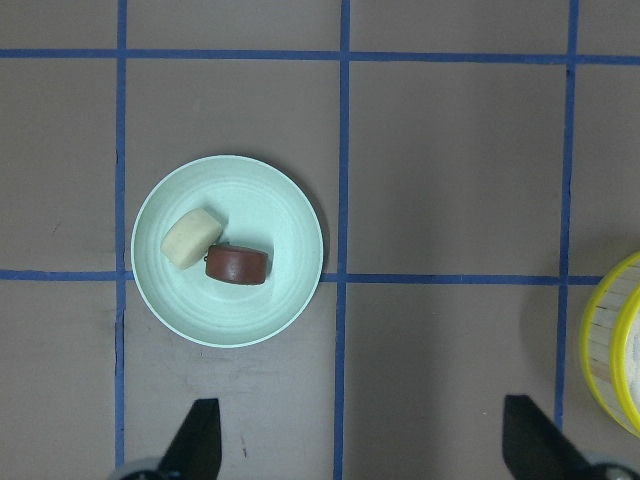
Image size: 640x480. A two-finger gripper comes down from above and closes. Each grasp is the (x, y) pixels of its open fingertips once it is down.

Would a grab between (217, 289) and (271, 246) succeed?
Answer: Yes

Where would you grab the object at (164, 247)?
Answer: [[203, 280], [234, 235]]

